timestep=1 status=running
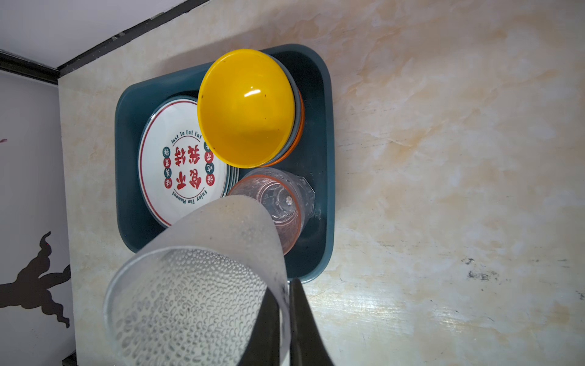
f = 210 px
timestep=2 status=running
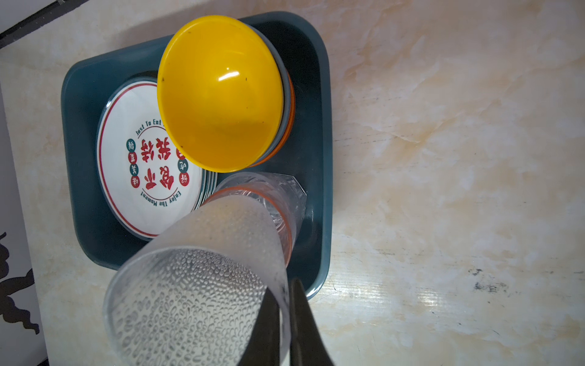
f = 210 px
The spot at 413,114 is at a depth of 20.8 cm.
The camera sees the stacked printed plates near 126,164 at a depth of 30.7 cm.
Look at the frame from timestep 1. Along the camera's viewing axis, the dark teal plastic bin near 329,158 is 20.7 cm out.
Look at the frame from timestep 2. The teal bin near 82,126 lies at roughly 28.8 cm from the camera.
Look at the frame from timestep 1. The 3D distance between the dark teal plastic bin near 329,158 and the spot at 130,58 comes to 48.1 cm.
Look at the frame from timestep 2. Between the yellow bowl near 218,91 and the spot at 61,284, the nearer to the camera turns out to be the yellow bowl near 218,91.
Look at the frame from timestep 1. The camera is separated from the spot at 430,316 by 23.8 cm.
